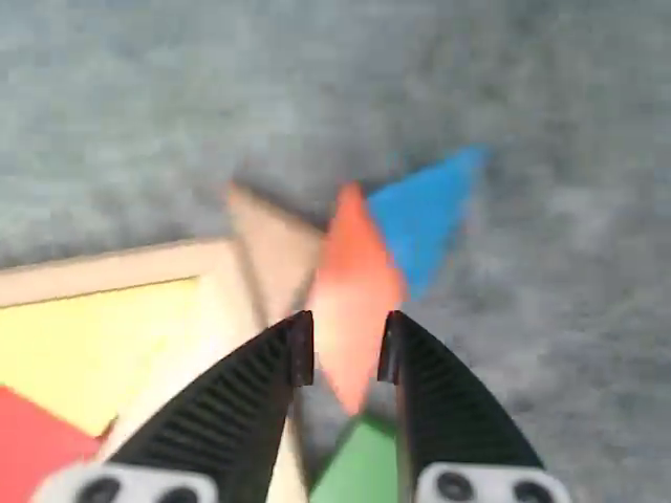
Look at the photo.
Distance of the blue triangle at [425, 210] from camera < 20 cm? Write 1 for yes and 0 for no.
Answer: 1
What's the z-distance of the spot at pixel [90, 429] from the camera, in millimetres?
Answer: Around 171 mm.
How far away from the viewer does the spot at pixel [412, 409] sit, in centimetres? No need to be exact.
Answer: Roughly 9 cm.
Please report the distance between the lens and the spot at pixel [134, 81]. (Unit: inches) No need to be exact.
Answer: That's 5 in.
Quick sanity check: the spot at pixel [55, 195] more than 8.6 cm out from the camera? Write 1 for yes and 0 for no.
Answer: 1
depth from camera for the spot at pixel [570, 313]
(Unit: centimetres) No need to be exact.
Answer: Roughly 15 cm.
